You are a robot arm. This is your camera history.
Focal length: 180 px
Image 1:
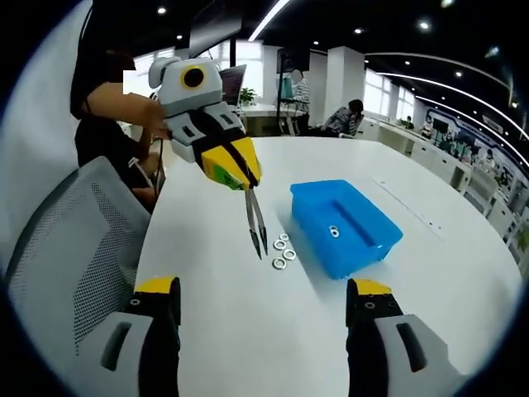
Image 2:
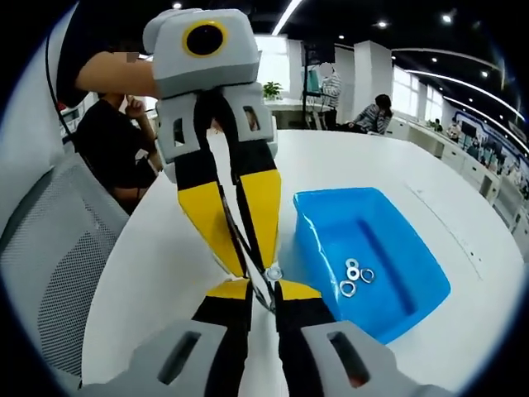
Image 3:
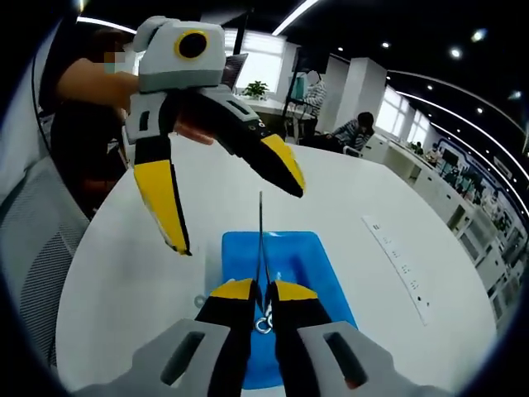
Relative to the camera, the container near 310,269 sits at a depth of 217 millimetres.
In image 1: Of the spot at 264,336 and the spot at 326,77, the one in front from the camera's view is the spot at 264,336.
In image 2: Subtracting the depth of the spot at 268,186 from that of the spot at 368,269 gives 70 millimetres.
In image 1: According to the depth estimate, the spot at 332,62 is 3088 millimetres from the camera.
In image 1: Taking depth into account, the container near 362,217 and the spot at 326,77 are 4771 millimetres apart.
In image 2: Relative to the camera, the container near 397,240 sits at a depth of 158 millimetres.
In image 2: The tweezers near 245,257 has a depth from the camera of 81 millimetres.
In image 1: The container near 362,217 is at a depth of 274 millimetres.
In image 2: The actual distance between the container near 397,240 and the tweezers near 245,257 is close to 181 millimetres.
